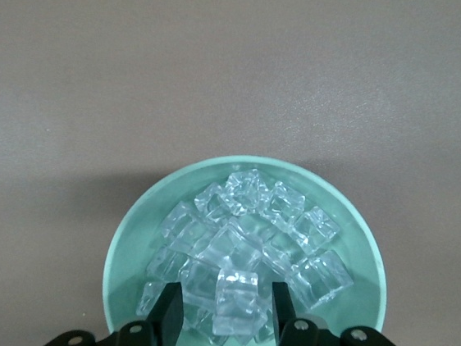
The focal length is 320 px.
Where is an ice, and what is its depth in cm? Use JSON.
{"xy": [321, 276], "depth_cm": 17.4}
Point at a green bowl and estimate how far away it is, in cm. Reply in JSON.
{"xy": [358, 305], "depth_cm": 16.0}
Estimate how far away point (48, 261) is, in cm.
21.0
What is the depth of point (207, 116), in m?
0.197
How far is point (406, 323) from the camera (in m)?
0.203
